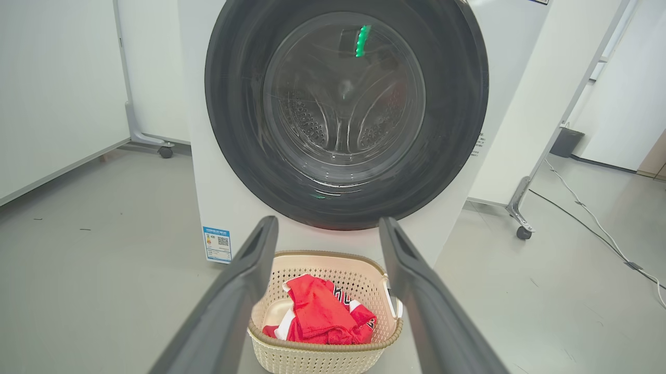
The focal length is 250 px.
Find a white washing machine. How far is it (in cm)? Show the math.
Location: (350, 91)
Edge pixels: (190, 132), (496, 132)
Size in the image = 496 - 190 = 306 px
Real size ≈ 50.3 cm
Distance = focal length · real size / size in the image = 250 · 50.3 / 306 = 41.1 cm
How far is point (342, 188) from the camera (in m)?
0.461
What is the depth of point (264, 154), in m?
0.431
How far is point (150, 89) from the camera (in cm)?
97.0
